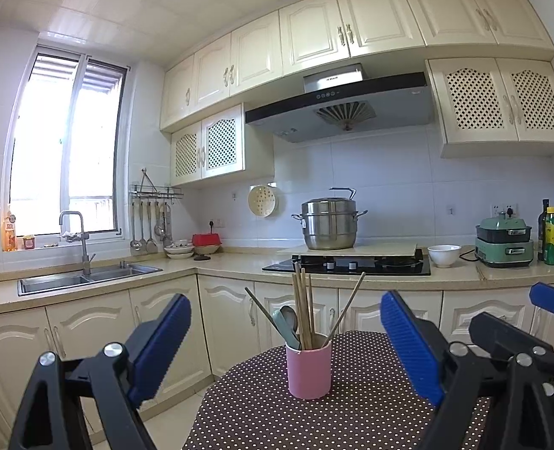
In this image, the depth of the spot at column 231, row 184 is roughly 167.1 cm.
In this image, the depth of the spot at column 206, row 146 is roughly 145.7 cm.
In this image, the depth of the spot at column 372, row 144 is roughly 122.0 cm.
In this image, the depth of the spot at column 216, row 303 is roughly 121.6 cm.
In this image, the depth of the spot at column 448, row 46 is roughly 70.4 cm.
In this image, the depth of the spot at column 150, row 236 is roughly 157.1 cm.
